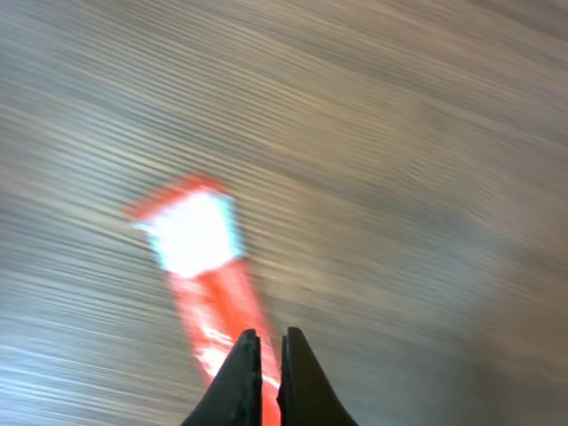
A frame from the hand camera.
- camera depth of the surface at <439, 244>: 7.0in
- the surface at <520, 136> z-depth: 7.1in
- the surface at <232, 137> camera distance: 6.3in
